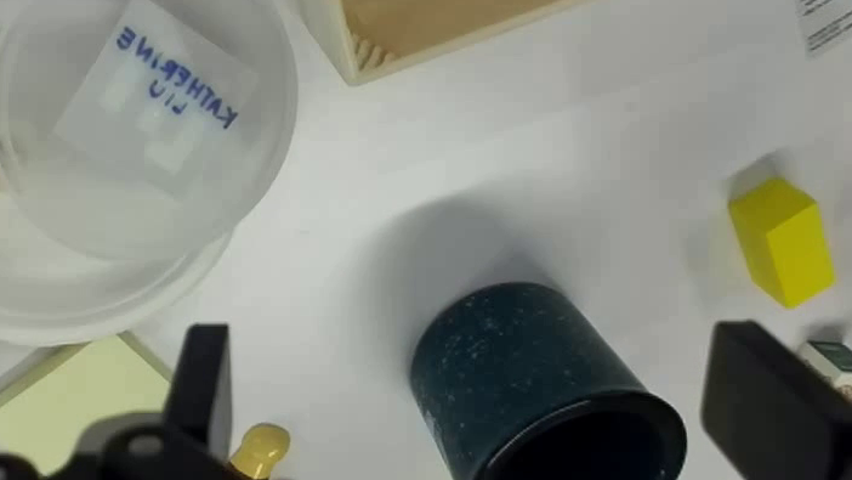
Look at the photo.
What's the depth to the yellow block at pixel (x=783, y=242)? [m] 0.450 metres
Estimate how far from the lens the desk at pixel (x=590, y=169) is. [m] 0.432 metres
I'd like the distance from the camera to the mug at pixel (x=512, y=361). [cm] 39.8 centimetres
